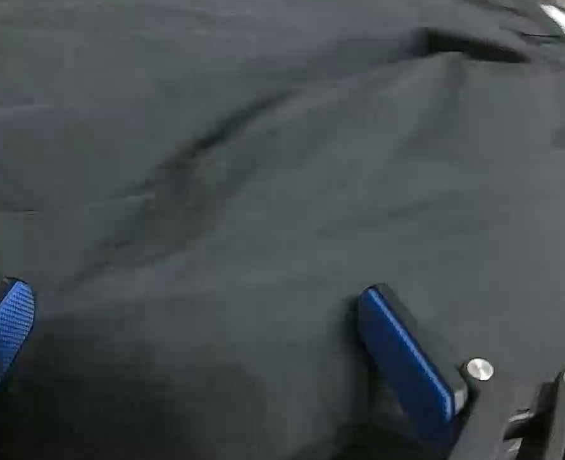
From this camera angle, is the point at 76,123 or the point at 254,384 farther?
the point at 76,123

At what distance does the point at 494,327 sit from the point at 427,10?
25.4 cm

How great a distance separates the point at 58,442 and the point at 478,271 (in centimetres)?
16.8

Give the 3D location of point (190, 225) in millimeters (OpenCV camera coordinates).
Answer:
(-31, -1, 132)

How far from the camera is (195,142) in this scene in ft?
0.507

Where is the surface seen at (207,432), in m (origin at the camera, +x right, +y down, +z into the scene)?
(-0.018, 0.059, 0.102)

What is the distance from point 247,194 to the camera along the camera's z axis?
0.473 ft

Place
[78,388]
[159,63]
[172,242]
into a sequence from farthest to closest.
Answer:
[159,63], [172,242], [78,388]

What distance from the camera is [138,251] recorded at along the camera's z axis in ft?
0.399

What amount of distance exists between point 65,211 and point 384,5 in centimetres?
26.9

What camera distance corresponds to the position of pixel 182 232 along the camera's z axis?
12.9cm

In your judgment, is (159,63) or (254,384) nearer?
(254,384)

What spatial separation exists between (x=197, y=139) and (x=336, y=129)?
0.062m

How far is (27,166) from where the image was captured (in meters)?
0.125

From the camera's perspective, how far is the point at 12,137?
12.9cm

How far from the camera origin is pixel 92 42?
0.566ft

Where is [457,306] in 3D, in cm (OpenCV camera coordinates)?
(7.2, 3.2, 14.6)

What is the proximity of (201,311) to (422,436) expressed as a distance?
75 millimetres

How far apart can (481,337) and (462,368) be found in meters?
0.073

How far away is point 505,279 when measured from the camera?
15.9cm

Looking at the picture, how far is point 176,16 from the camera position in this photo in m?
0.198

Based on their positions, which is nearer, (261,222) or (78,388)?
(78,388)

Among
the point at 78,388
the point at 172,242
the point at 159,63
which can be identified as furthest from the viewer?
the point at 159,63
